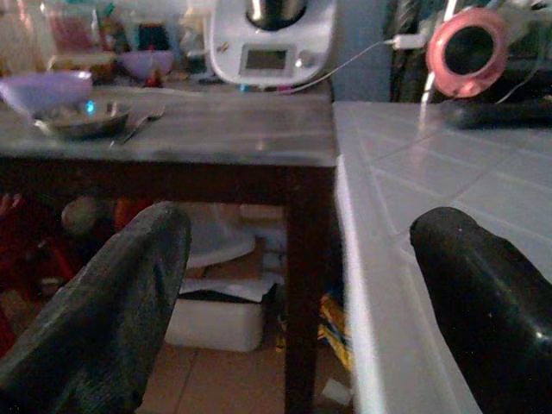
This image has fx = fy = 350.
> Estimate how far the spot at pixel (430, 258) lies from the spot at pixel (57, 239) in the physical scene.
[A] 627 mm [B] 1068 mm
[B] 1068 mm
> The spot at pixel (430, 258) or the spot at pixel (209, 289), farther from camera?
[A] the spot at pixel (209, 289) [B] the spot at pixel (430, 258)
[A] the spot at pixel (209, 289)
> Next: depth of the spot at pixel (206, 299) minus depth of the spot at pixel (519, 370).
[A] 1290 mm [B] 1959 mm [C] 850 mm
[C] 850 mm
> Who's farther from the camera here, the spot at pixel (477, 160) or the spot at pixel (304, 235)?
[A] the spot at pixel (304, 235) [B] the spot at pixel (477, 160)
[A] the spot at pixel (304, 235)
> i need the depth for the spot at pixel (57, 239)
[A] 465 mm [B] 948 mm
[B] 948 mm
